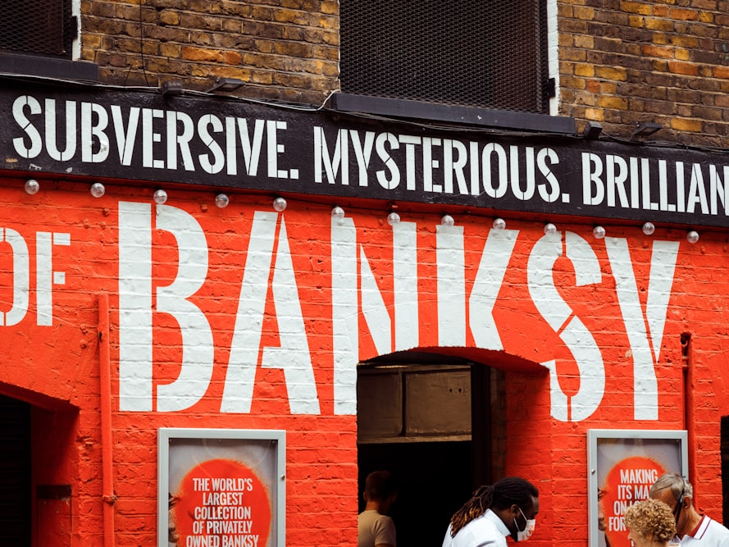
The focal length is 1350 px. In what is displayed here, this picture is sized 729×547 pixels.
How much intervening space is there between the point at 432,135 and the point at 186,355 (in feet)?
7.03

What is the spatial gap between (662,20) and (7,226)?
15.8 feet

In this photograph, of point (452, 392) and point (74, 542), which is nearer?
point (74, 542)

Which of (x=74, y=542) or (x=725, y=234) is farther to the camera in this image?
(x=725, y=234)

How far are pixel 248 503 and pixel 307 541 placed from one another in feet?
1.47

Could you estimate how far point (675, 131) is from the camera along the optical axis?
30.8 feet

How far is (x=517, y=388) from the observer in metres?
8.97

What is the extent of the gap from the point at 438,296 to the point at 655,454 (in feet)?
6.33

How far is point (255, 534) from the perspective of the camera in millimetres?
7735

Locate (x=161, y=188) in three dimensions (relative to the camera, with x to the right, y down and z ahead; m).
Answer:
(-1.16, -0.49, 7.71)

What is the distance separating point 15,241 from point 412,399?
4235 millimetres

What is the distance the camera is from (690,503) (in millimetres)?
7404

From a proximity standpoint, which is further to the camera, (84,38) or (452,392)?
(452,392)

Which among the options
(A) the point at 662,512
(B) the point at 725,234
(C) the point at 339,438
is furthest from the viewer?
(B) the point at 725,234

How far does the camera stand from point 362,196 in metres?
8.23

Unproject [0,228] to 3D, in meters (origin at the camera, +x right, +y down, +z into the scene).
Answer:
(-1.95, -0.24, 7.21)

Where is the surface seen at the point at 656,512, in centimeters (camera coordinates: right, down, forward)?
(142, 116, 655)

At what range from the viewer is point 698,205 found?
933cm

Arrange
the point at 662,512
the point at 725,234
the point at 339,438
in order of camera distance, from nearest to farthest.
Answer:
the point at 662,512, the point at 339,438, the point at 725,234

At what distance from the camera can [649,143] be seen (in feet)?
30.2

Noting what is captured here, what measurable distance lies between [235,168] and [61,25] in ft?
4.19

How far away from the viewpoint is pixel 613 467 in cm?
888

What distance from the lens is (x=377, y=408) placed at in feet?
36.0
